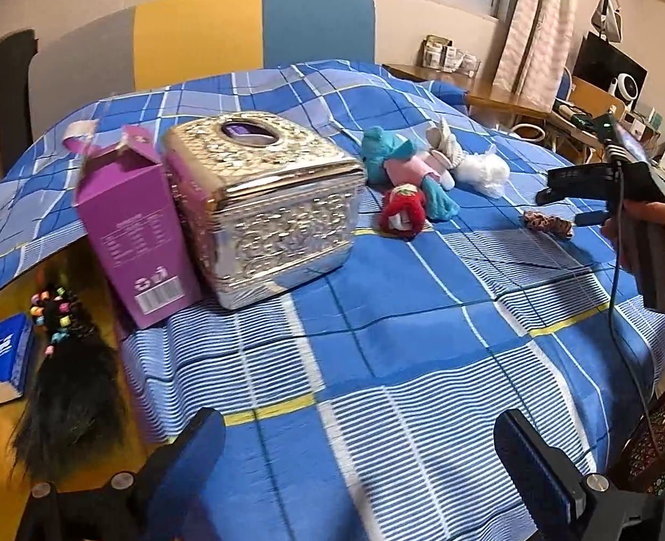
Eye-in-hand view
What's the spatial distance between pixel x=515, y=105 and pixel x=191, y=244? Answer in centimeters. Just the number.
121.9
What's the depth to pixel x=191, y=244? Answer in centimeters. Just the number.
22.0
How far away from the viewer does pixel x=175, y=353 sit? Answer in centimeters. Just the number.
21.2
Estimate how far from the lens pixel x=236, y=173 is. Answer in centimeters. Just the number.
19.0
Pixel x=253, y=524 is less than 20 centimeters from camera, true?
Yes
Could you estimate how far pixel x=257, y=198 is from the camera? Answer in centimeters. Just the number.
19.1
